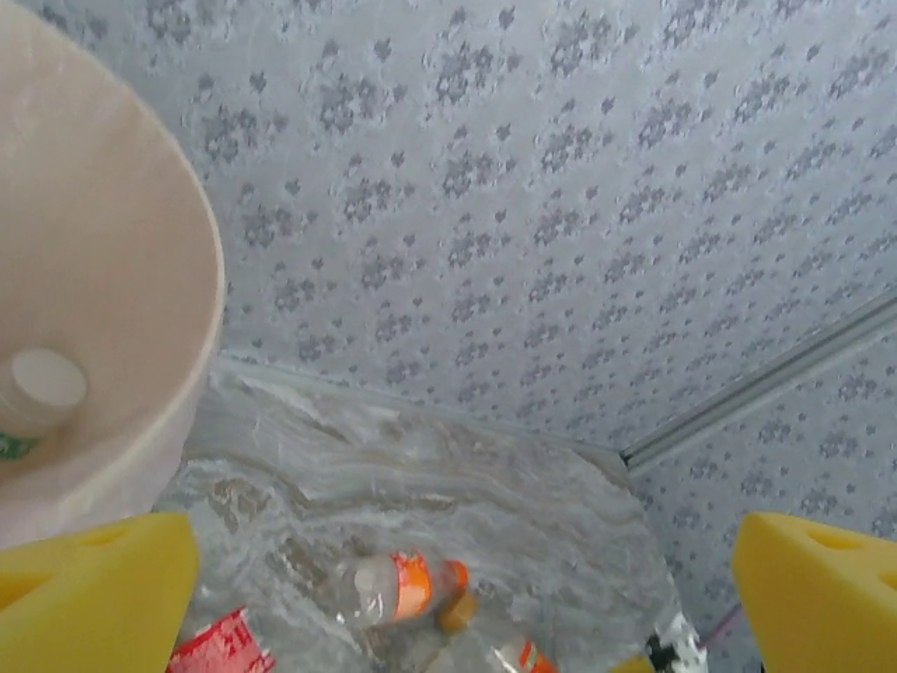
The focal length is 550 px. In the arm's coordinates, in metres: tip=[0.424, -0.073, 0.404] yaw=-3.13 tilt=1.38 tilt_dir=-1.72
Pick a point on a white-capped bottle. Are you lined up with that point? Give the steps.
White-capped bottle: at (35, 393)
Going straight down, the gripper lands: below the picture
Gap right in the picture ≈ -0.101 m
Gap up in the picture ≈ 0.140 m
Picture right, in the arm's axes = (cos(yaw), sin(yaw)) = (cos(-3.13), sin(-3.13)) = (-1.000, -0.012)
Picture up, in the arm's axes = (-sin(yaw), cos(yaw)) = (0.012, -1.000)
Move = gap right · picture right + gap up · picture up = -0.101 · (-1.000, -0.012) + 0.140 · (0.012, -1.000) = (0.103, -0.139) m
Target = tip + move = (0.424, -0.073) + (0.103, -0.139) = (0.527, -0.212) m
Length of the move = √(0.103² + (-0.139)²) = 0.173 m
Lined up (within 0.02 m)? 0.173 ≥ 0.02, so no
